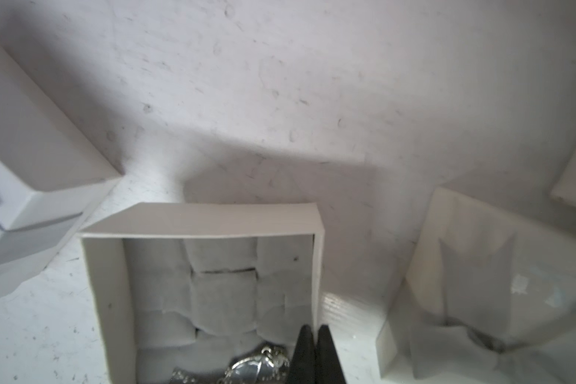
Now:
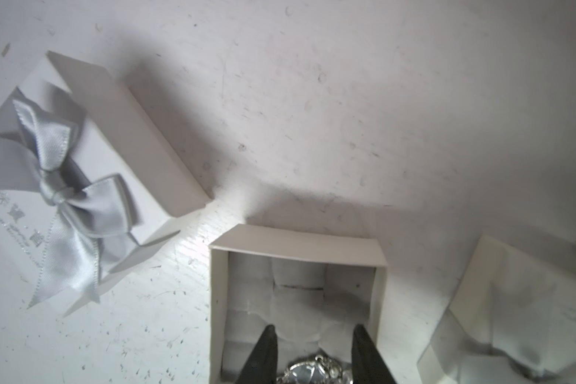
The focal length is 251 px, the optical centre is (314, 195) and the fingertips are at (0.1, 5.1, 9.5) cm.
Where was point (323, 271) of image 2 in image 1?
[252, 247]
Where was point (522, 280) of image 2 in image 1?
[480, 235]
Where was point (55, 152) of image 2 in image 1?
out of view
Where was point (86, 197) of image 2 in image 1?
out of view
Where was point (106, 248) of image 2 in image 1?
out of view
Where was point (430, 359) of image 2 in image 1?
[387, 336]
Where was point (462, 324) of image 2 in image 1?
[415, 293]
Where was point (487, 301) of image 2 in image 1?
[440, 264]
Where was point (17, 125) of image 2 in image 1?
out of view
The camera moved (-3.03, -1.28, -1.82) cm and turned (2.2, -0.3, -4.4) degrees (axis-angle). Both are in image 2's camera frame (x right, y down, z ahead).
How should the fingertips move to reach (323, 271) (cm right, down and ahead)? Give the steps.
In image 1: (252, 247)
Lens distortion: small
Corrected for the turn = (252, 247) rotated by (-2.2, 0.3, 4.4) degrees = (249, 252)
Disparity in x = 249 - 323 = -74 px
Pixels from centre = 249 - 314 = -65 px
Depth = (focal length × move right - pixels from centre × move ahead) / disparity = (251 × (-3.03) - (-65) × (-1.82)) / (-74) = (-760.53 - 118.3) / (-74) = -878.83 / (-74) = 11.9 cm
Right of the camera ≈ 0.4 cm
Down from the camera ≈ 3.4 cm
From the fingertips = (right, down, depth) - fingertips = (0.4, 3.4, 11.9) - (0.1, 5.1, 9.5) = (0.3, -1.7, 2.4) cm
Between the fingers? no
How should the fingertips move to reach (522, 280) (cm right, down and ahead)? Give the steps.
In image 1: (480, 235)
Lens distortion: small
Corrected for the turn = (480, 235) rotated by (-2.2, 0.3, 4.4) degrees = (479, 258)
Disparity in x = 479 - 522 = -43 px
Pixels from centre = 479 - 314 = 165 px
Depth = (focal length × move right - pixels from centre × move ahead) / disparity = (251 × (-3.03) - 165 × (-1.82)) / (-43) = (-760.53 - (-300.3)) / (-43) = -460.23 / (-43) = 10.7 cm
Right of the camera ≈ 8.9 cm
Down from the camera ≈ 3.4 cm
From the fingertips = (right, down, depth) - fingertips = (8.9, 3.4, 10.7) - (0.1, 5.1, 9.5) = (8.8, -1.7, 1.2) cm
Between the fingers? no
